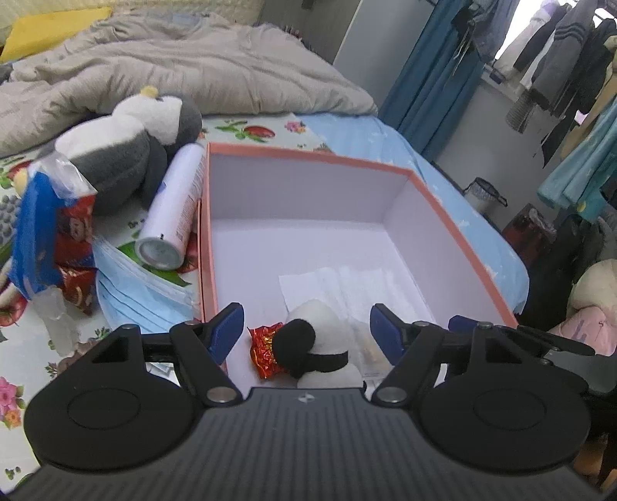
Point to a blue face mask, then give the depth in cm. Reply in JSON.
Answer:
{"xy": [143, 293], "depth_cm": 28.0}

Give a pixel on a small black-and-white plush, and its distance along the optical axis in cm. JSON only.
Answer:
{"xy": [320, 347], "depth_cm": 22.4}

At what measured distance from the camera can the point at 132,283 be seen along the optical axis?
0.932 feet

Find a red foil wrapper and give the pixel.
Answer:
[264, 349]

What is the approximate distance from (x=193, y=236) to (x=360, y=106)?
733mm

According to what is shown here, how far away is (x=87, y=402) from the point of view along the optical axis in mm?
44

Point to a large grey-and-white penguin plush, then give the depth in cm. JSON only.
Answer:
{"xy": [127, 150], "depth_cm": 28.9}

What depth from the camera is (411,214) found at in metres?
0.424

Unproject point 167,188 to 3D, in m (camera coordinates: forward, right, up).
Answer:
(0.327, -0.174, 0.068)

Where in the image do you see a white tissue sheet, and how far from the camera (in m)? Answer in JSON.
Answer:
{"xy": [347, 285], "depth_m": 0.374}

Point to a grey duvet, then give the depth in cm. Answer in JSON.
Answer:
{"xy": [174, 66], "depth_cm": 50.5}

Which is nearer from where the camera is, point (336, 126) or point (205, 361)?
point (205, 361)

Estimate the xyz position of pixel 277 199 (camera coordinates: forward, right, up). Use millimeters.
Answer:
(391, -41, 59)

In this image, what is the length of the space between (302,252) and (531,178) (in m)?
2.068

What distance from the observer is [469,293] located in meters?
0.322

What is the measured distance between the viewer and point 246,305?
12.31 inches

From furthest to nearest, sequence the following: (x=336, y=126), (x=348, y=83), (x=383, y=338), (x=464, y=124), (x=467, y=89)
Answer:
(x=464, y=124) > (x=467, y=89) > (x=348, y=83) > (x=336, y=126) > (x=383, y=338)

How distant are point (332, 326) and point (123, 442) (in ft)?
0.679

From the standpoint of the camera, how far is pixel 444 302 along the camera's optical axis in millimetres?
360

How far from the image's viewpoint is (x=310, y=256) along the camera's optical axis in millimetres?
394

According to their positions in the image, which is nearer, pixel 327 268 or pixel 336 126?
pixel 327 268

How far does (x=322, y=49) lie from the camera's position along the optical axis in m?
1.671

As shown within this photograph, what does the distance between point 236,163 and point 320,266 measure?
0.566 ft
